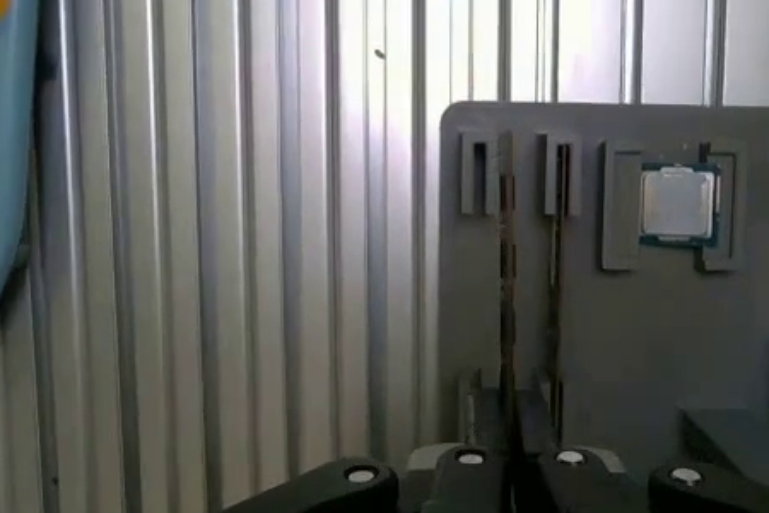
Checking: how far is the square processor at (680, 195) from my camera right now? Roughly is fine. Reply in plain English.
Depth: 30 cm.

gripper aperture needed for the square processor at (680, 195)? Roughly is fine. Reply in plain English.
The square processor at (680, 195): about 3 cm.

